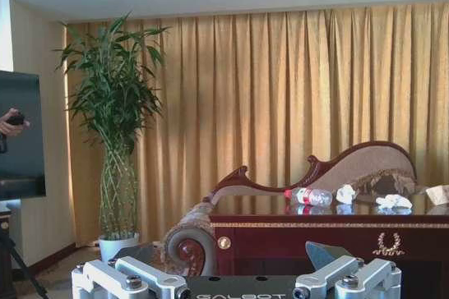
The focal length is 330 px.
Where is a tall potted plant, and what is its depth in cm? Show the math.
Position in the image: (115, 128)
Edge pixels: (100, 201), (116, 20)
Apparent size = sqrt((116 - 100)^2 + (201 - 20)^2) = 182 px
Actual size: about 140.8 cm
Depth = focal length * actual size / apparent size = 330 * 140.8 / 182 = 255.3 cm
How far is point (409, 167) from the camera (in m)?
2.516
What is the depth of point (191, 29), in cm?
319.4
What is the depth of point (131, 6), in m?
2.776
